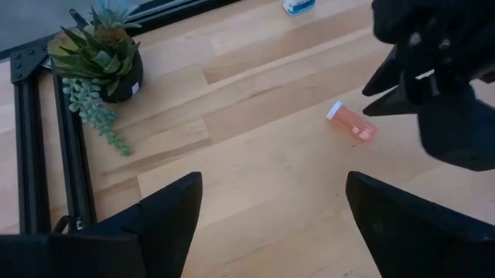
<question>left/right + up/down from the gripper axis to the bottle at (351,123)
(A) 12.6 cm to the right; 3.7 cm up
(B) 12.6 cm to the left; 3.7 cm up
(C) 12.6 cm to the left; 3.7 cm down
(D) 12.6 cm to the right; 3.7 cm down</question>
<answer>D</answer>
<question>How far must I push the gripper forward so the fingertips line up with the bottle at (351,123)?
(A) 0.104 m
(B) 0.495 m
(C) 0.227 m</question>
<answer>C</answer>
